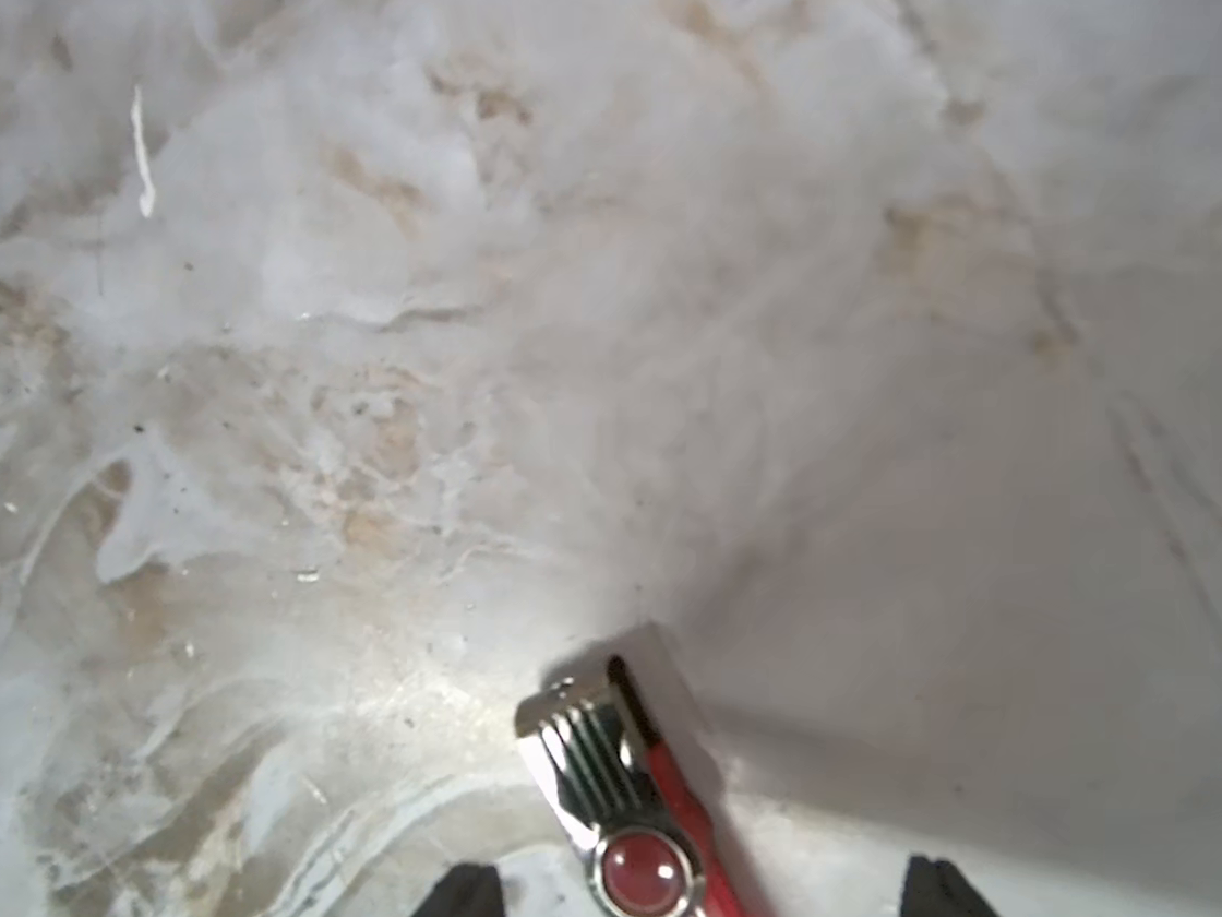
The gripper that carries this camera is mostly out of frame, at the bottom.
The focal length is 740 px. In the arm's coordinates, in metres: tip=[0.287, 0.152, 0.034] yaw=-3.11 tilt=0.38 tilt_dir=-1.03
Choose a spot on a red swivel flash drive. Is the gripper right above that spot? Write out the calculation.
Red swivel flash drive: pixel (649, 840)
Going straight down, the gripper lands at: (736, 805)
Offset right in the image ≈ -0.012 m
Offset up in the image ≈ 0.000 m
Image right, in the arm's axes = (cos(yaw), sin(yaw)) = (cos(-3.11), sin(-3.11)) = (-1.000, -0.032)
Image up, in the arm's axes = (-sin(yaw), cos(yaw)) = (0.032, -1.000)
Move = offset right × image right + offset up × image up = -0.012 × (-1.000, -0.032) + 0.000 × (0.032, -1.000) = (0.012, 0.000) m
Goal = tip + move = (0.287, 0.152) + (0.012, 0.000) = (0.299, 0.152) m
Distance to move = √(0.012² + 0.000²) = 0.012 m
Lined up (within 0.02 m)? 0.012 < 0.02, so yes
